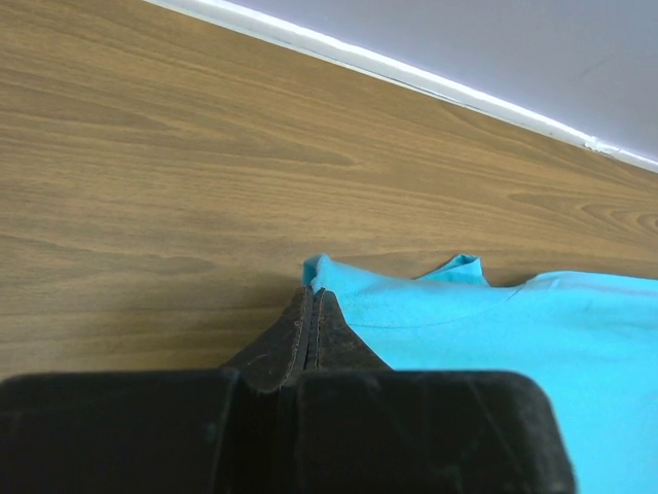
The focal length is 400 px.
The distance between the lens and point (630, 385) is 335 millimetres.
The distance between the lens and point (262, 192) is 234 millimetres.
The distance between the lens and point (528, 74) is 324 millimetres.
